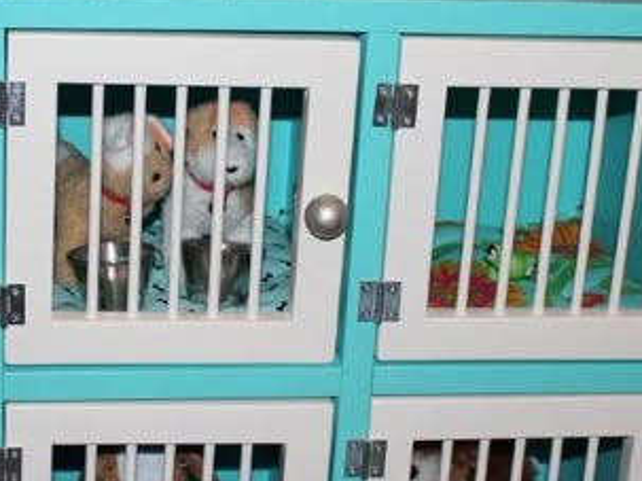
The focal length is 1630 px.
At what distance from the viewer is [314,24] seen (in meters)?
1.26

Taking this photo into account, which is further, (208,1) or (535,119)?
(535,119)

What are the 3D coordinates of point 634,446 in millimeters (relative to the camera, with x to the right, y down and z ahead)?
(269, 177, 1437)

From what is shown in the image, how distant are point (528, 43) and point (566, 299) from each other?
0.26 metres

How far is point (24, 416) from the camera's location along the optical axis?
1310mm

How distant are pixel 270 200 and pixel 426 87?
333 millimetres

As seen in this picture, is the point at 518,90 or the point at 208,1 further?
the point at 518,90

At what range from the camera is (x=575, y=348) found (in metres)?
1.39

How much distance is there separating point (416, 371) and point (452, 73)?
252 millimetres

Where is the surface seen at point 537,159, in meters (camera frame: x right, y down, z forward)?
(0.21, -0.08, 1.61)

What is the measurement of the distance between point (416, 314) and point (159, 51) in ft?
1.01

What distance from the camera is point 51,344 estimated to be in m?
1.30

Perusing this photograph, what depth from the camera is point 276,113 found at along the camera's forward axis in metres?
1.55

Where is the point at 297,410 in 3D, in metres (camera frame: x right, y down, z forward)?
(-0.02, 0.14, 1.35)

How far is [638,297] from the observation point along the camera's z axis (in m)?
1.45

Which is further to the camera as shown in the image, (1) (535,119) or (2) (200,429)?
(1) (535,119)

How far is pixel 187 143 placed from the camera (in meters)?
1.41

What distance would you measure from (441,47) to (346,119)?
9cm

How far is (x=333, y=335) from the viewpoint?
52.9 inches

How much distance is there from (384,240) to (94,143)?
25cm

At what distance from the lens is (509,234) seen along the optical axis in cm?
138
